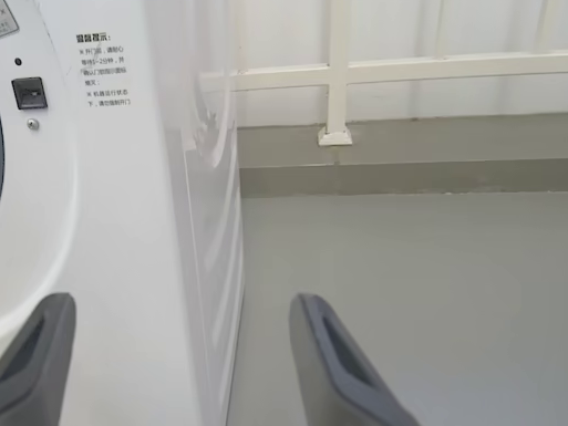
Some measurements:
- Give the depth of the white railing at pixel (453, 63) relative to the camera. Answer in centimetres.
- 111.1 cm
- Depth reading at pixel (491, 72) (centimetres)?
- 112.7 cm
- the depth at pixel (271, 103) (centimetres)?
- 120.2 cm
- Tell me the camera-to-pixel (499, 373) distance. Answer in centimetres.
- 72.1 cm
